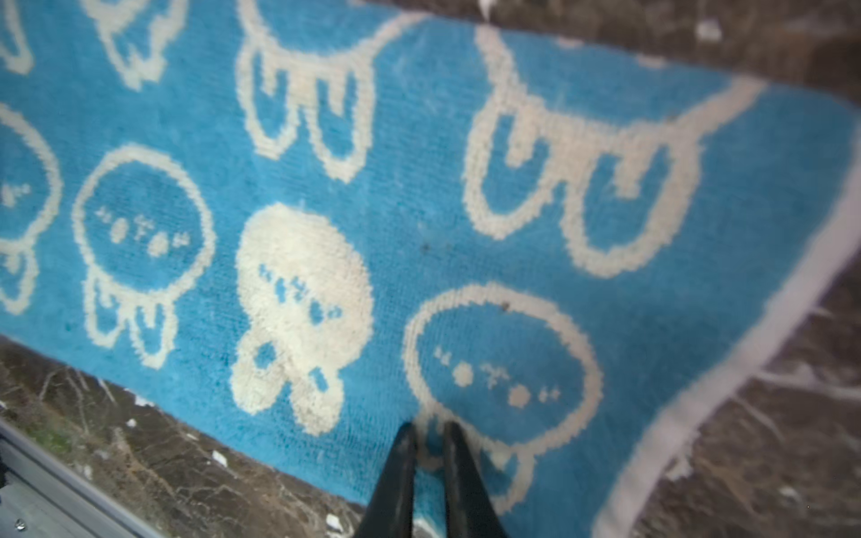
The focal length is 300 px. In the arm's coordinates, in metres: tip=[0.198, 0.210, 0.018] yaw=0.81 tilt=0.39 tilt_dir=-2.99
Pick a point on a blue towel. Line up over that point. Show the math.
Blue towel: pixel (348, 219)
Spot straight below the gripper: (425, 442)
Error right in the image ≈ -0.018 m
Error up in the image ≈ 0.064 m
Image right, in the arm's axes = (cos(yaw), sin(yaw)) = (cos(0.81), sin(0.81)) = (0.689, 0.724)
Image up, in the arm's axes = (-sin(yaw), cos(yaw)) = (-0.724, 0.689)
Move = error right · image right + error up · image up = -0.018 · (0.689, 0.724) + 0.064 · (-0.724, 0.689) = (-0.059, 0.031) m
Target = tip + move = (0.198, 0.210) + (-0.059, 0.031) = (0.139, 0.241) m
Distance to move = √((-0.059)² + 0.031²) = 0.067 m
Already lined up (within 0.02 m)? 0.067 ≥ 0.02, so no
